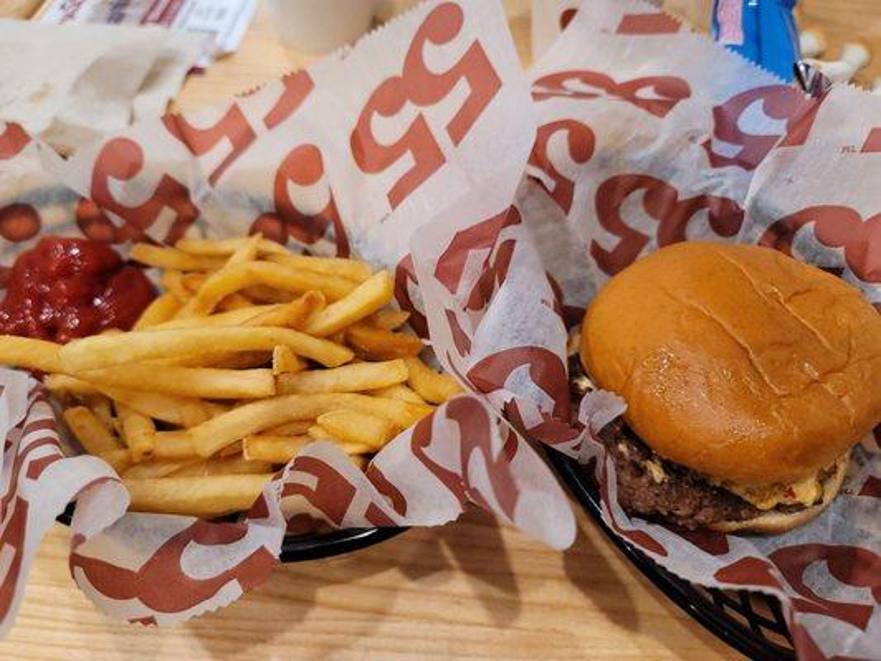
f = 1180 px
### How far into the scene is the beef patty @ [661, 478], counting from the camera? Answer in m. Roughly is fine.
0.40m

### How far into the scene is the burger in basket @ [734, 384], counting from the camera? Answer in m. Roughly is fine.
0.39m

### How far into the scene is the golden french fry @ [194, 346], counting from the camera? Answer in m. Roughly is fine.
0.40m

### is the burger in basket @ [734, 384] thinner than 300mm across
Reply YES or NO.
YES

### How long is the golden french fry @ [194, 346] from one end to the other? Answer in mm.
96mm

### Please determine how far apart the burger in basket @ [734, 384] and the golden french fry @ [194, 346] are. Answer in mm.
182mm

